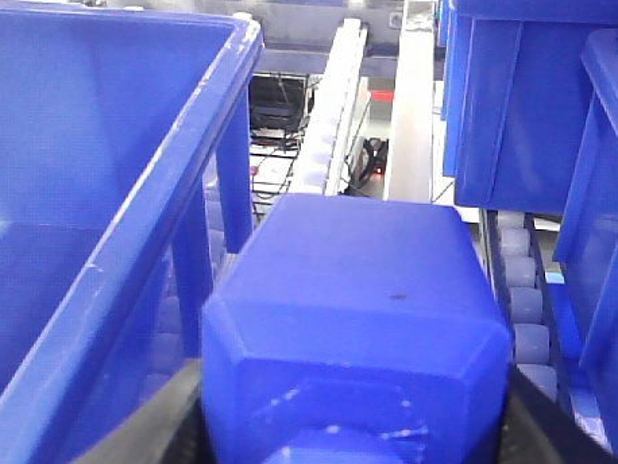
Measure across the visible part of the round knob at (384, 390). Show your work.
Physical size ≈ 4.5 cm
Endpoints: (203, 390), (506, 390)
Size in the image = 506 - 203 = 303 px
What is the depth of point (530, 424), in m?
0.094
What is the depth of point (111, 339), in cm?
21.9
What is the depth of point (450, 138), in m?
0.540
